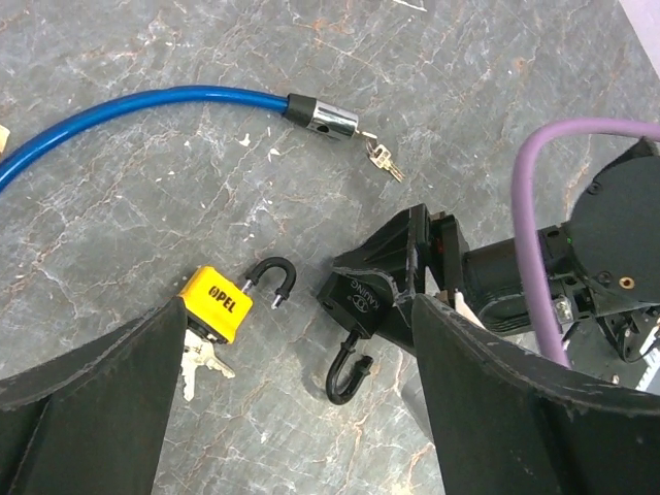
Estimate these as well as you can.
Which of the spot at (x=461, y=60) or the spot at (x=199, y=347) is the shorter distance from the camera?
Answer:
Of the spot at (x=461, y=60) and the spot at (x=199, y=347), the lower depth value goes to the spot at (x=199, y=347).
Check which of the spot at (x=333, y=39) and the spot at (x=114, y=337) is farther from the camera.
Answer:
For the spot at (x=333, y=39) versus the spot at (x=114, y=337), the deeper object is the spot at (x=333, y=39).
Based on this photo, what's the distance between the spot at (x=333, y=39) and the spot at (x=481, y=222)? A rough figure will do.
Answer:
Going straight from the spot at (x=333, y=39) to the spot at (x=481, y=222) covers 227 mm.
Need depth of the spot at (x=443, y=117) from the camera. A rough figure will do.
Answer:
Measured from the camera, the spot at (x=443, y=117) is 455 mm away.
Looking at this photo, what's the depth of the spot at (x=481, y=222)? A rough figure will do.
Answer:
The spot at (x=481, y=222) lies at roughly 459 mm from the camera.
